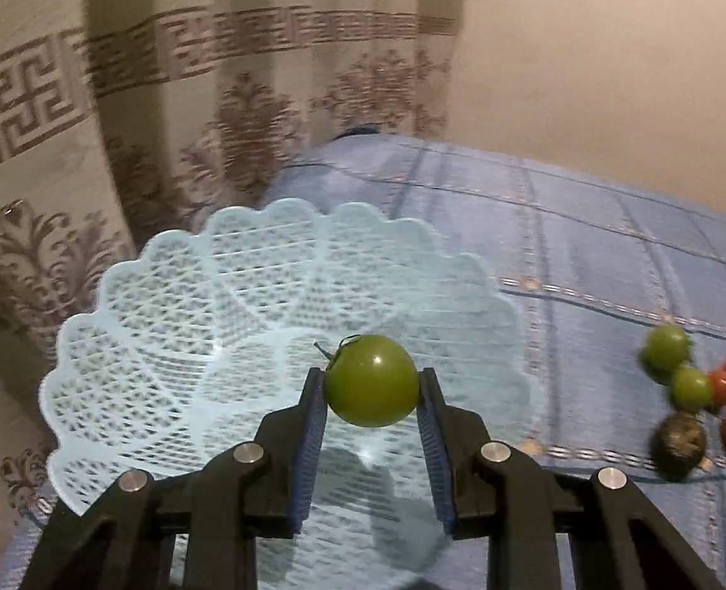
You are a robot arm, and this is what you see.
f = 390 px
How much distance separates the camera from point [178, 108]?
21.9 centimeters

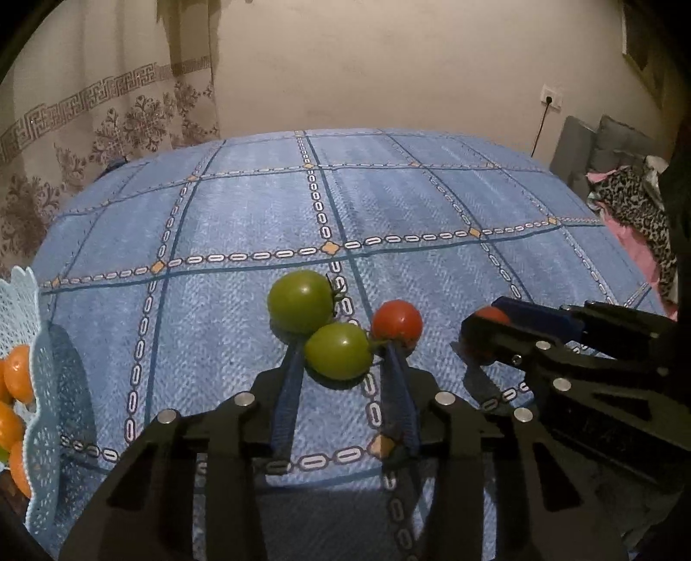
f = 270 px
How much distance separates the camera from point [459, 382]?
12.6 centimeters

